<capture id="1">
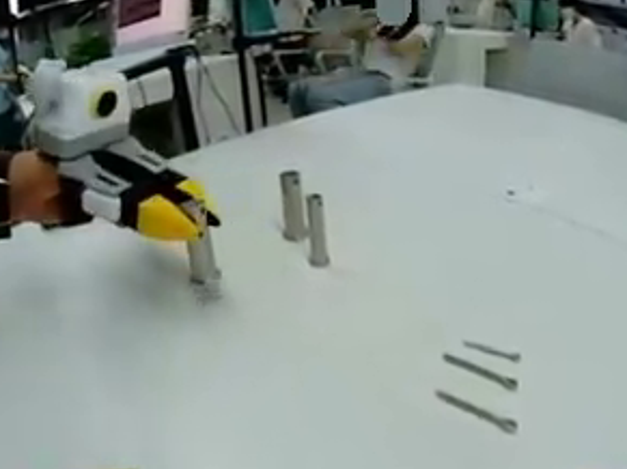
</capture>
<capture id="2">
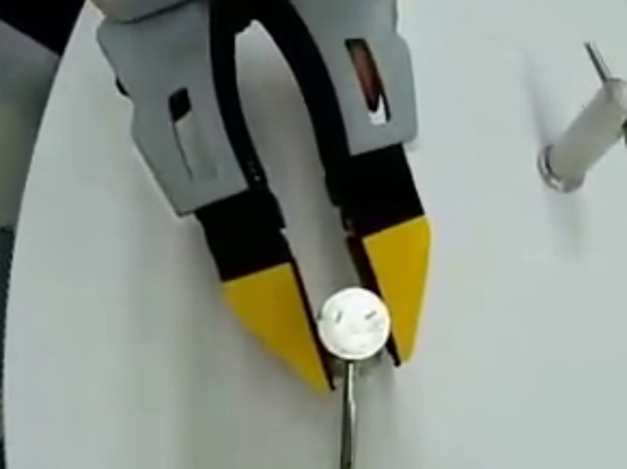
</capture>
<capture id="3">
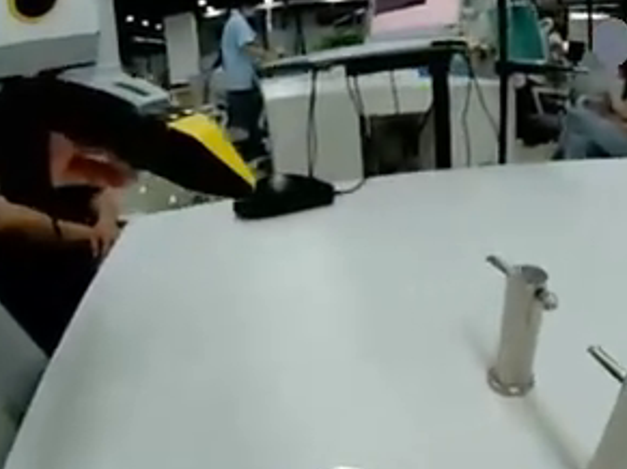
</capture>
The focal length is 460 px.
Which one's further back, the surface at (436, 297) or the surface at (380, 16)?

the surface at (380, 16)

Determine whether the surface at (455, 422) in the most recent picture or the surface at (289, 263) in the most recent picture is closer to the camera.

the surface at (455, 422) in the most recent picture

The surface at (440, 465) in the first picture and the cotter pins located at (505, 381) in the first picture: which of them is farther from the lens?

the cotter pins located at (505, 381) in the first picture

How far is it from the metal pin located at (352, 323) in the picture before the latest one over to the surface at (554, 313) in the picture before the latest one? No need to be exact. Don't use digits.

four inches

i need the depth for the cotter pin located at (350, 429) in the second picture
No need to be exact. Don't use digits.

five inches

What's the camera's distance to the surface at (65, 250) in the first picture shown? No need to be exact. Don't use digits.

nineteen inches

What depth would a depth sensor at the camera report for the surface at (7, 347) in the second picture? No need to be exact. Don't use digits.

seven inches

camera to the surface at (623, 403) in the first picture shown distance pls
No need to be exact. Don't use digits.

nine inches

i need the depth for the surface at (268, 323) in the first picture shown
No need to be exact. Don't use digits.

thirteen inches

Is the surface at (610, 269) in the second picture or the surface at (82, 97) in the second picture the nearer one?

the surface at (610, 269) in the second picture

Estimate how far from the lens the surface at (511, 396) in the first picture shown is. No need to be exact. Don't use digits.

ten inches

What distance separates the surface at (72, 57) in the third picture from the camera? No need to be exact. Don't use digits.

eight inches

